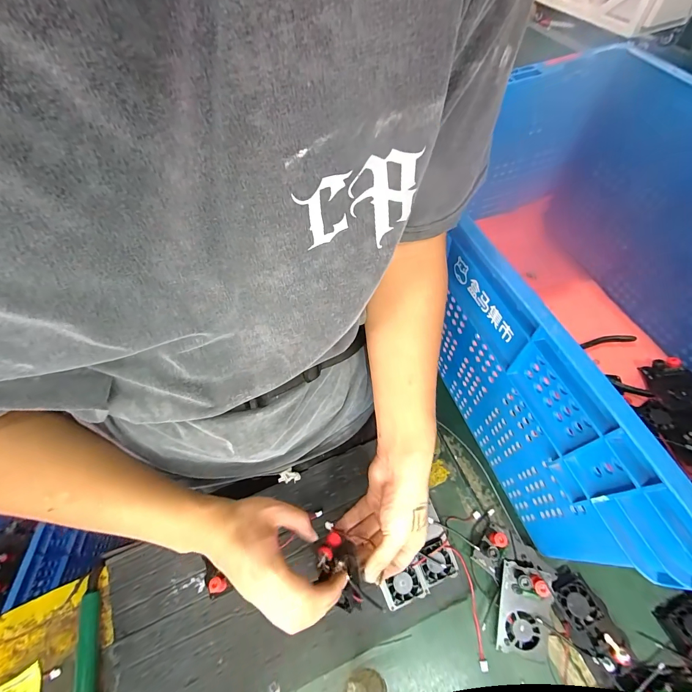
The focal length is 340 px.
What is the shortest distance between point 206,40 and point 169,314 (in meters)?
0.148

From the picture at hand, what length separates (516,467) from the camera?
42.1 cm

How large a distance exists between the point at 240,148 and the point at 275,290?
9.7cm

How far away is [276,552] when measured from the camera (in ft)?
1.027

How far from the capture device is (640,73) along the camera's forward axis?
1.622 ft

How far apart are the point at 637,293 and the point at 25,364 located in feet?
2.581

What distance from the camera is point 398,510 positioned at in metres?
0.341

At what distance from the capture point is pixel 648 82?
49.2 cm

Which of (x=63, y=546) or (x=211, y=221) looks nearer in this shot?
(x=211, y=221)

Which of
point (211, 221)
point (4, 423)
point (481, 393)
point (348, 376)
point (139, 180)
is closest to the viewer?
point (139, 180)

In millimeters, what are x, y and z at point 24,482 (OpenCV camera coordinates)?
(-247, 105, 264)

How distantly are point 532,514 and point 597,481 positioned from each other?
0.174m

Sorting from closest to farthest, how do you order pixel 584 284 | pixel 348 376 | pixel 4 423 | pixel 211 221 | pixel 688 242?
pixel 211 221
pixel 4 423
pixel 348 376
pixel 688 242
pixel 584 284

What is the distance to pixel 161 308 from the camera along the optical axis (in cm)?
21.9

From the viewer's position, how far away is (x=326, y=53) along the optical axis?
148 millimetres

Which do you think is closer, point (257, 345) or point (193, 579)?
point (257, 345)

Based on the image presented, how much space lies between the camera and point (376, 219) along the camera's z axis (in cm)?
22.7

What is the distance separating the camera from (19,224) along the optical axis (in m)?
0.144

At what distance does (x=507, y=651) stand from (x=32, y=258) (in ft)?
1.856

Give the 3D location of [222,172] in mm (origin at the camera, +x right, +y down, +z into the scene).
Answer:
(-61, -85, 169)

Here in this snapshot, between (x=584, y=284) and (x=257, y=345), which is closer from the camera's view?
(x=257, y=345)

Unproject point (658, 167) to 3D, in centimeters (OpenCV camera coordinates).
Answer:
(47.0, -26.8, 51.7)

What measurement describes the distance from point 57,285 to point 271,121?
13.5cm
